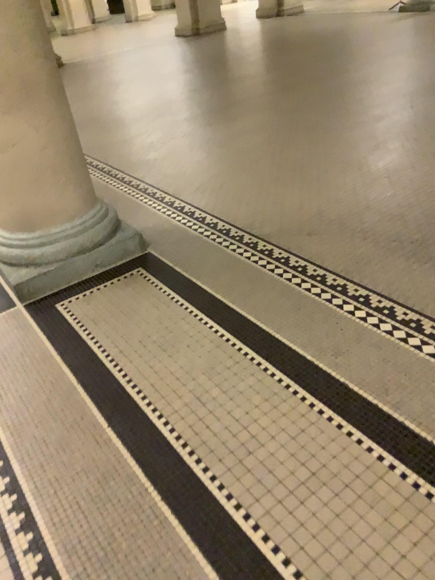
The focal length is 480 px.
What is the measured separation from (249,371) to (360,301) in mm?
632

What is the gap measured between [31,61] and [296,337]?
1650mm

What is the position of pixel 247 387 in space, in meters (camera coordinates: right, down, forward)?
(0.11, 0.38, 1.74)

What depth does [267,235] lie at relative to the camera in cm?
271

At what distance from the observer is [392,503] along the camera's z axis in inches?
51.4

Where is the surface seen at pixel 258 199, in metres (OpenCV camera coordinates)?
(0.27, -0.55, 3.13)

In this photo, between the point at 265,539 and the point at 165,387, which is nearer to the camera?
the point at 265,539

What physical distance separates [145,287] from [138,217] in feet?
2.91

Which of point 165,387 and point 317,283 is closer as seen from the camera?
point 165,387

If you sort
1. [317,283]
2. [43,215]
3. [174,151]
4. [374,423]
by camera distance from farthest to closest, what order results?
1. [174,151]
2. [43,215]
3. [317,283]
4. [374,423]

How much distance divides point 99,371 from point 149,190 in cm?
193

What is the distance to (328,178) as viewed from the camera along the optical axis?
3271 mm

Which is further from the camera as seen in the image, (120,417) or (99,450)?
(120,417)

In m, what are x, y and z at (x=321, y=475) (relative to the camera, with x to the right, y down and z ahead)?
(0.31, 0.56, 1.40)

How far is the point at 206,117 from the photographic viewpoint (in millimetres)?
4988

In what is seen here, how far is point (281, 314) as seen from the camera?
2.08m

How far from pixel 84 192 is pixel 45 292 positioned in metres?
0.56

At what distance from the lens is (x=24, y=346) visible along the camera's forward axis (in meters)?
2.13

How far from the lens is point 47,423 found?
172cm

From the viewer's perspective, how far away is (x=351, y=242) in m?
2.53

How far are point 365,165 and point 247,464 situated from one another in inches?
100

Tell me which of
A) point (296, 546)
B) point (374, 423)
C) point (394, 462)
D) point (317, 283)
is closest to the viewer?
point (296, 546)

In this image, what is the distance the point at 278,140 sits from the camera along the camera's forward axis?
409 cm
